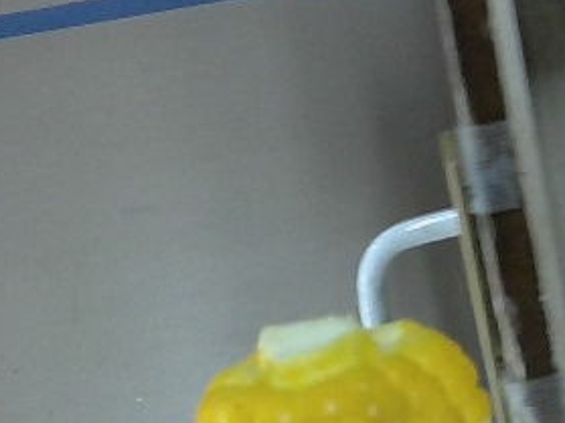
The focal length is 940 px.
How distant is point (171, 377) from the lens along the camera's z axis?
1.404 feet

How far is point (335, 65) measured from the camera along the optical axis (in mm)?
416

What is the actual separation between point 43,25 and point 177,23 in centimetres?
5.9

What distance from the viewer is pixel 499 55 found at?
0.217 metres

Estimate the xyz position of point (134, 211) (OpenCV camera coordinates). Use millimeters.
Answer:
(-66, 0, 426)

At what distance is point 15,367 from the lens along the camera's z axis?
43.4 cm

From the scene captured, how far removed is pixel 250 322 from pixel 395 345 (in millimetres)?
290

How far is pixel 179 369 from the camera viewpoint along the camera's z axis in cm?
42.8

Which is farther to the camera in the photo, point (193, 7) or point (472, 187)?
point (193, 7)

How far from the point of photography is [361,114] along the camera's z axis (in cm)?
41.6

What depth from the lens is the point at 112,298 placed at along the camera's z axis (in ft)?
1.407

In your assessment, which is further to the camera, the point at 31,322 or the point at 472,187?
the point at 31,322

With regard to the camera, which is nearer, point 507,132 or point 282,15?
point 507,132

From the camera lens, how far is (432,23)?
1.348 feet

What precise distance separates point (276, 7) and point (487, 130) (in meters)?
0.216

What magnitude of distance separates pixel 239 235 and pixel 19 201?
0.102m

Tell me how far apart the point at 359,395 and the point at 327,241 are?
29.1cm

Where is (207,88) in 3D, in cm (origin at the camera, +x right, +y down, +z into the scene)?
(-3.3, -5.4, 42.1)

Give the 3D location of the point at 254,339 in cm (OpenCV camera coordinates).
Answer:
(-1.3, 5.8, 42.4)

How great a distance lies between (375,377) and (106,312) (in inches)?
12.36

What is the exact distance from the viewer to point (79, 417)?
433mm
